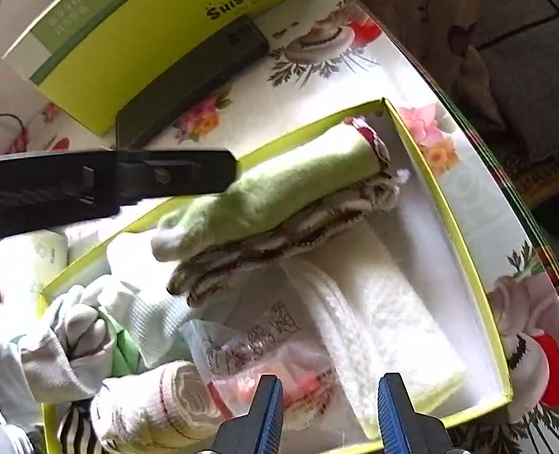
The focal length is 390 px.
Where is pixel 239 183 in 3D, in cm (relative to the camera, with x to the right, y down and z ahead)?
(-1.8, -1.9, 16.8)

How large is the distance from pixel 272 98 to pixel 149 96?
143mm

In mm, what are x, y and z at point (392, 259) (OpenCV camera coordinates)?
(51, 14, 168)

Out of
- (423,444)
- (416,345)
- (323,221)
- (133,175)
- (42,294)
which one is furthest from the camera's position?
(42,294)

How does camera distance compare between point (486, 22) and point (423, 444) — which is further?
point (486, 22)

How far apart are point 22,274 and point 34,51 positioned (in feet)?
0.653

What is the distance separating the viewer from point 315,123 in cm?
19.7

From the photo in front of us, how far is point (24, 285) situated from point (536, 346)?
1.109 feet

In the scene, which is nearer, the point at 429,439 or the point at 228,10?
the point at 429,439

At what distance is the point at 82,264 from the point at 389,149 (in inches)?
8.59

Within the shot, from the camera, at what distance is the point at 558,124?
364mm

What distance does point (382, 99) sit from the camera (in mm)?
184

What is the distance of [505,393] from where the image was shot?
0.113 metres

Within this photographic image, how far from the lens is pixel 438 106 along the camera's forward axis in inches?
7.85

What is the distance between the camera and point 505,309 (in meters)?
0.148

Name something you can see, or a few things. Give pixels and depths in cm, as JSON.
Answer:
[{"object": "brown-striped sock", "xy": [290, 241], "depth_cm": 16.8}, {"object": "rolled white sock", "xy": [151, 405], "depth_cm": 16.3}, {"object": "black phone", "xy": [195, 77], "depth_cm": 32.0}, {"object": "open yellow-rimmed box", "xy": [478, 301], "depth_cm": 13.3}, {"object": "white rolled towel", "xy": [378, 323], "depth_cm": 15.1}, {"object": "red-trimmed cuff", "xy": [365, 132], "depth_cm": 15.9}]

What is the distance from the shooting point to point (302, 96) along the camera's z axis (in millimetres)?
262

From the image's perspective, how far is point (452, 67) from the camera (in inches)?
14.14
